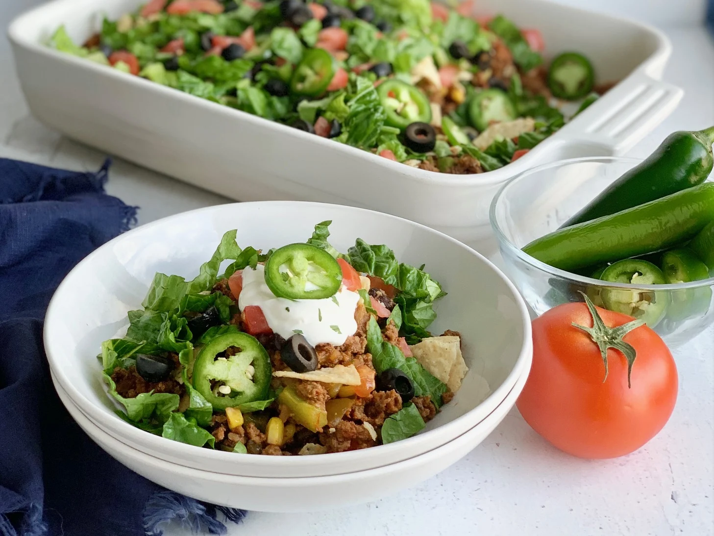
- Quick check: the jalapeno slice near 232,371 wider than 8 centimetres? Yes or no?
- no
- Width across the whole red tomato near 585,390, please. Roughly is fine. Spell it out.
- seven centimetres
- distance the jalapeno slice near 232,371 and the tortilla chip near 326,375
Roughly is fine. Spell it out.
- four centimetres
- I'd like the real length of the rim of bowl near 285,462, please. Roughly is fine. Spell it out.
- nineteen centimetres
